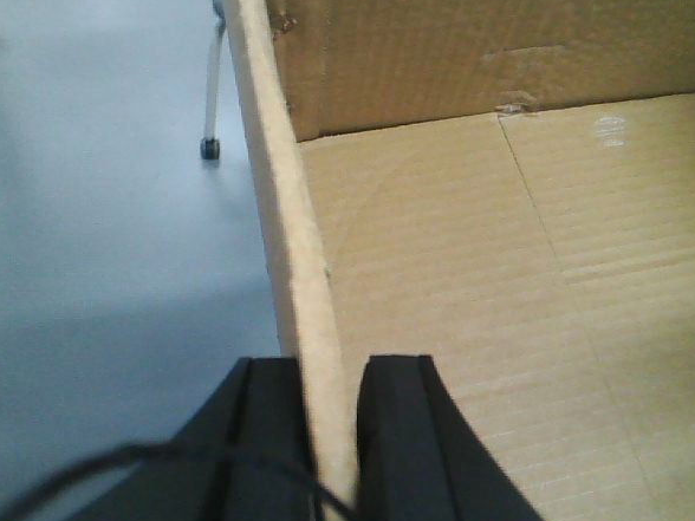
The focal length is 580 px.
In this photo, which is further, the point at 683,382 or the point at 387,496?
the point at 683,382

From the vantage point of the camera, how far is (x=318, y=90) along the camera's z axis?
305 mm

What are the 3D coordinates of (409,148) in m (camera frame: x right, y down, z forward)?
(0.035, -0.064, 0.331)

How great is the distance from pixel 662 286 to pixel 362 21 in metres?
0.217

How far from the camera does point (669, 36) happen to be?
0.334m

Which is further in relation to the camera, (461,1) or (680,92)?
(680,92)

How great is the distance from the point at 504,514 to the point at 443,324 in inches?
8.68

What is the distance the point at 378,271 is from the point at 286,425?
222 millimetres

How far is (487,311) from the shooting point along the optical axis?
1.000 feet

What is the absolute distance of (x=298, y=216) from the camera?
11.4 centimetres

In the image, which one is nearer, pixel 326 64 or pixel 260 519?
pixel 260 519

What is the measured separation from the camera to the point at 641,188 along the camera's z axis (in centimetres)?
35.4

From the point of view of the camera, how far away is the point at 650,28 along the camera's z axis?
323 mm

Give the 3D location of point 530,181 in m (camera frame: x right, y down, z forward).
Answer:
(0.106, -0.046, 0.343)

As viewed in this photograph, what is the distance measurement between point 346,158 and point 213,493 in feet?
0.890

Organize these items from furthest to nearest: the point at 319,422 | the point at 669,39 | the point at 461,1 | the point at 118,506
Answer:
the point at 669,39
the point at 461,1
the point at 319,422
the point at 118,506

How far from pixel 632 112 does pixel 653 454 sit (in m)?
0.210

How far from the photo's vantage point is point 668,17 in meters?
0.319

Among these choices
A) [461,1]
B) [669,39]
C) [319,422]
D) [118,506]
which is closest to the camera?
[118,506]

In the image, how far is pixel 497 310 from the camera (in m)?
0.306

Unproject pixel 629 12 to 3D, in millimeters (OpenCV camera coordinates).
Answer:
(148, -131, 307)

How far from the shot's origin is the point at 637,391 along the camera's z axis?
0.973ft

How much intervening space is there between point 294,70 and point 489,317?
0.158 m
